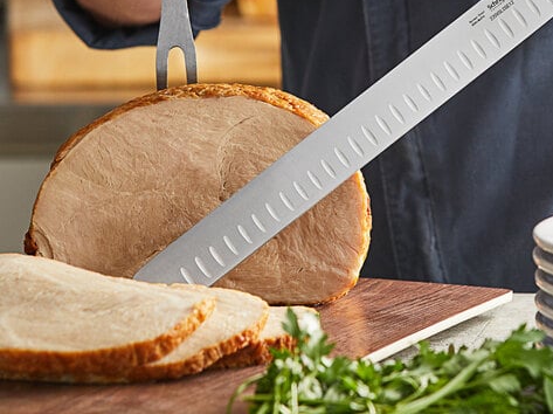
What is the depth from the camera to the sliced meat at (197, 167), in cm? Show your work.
Edges: (51, 162), (372, 219)
Real size across the view ~ 18.9 cm
Apparent size = sqrt((372 - 51)**2 + (219 - 162)**2) = 326 px
Focal length ~ 2460 px
Depth = focal length * real size / apparent size = 2460 * 18.9 / 326 = 142.6 cm
